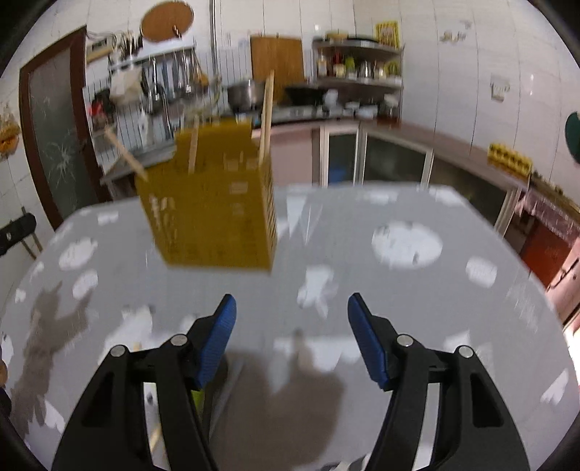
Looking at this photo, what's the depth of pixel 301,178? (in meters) Depth: 1.390 m.
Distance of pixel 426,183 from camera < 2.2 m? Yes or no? yes
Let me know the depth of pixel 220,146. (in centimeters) Somewhere near 25.4 cm.
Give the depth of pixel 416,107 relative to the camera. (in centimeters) Close to 135.7 cm.
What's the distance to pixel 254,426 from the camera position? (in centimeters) Close to 12.7 cm.
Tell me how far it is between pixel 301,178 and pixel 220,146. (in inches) I'd say 46.3 in.
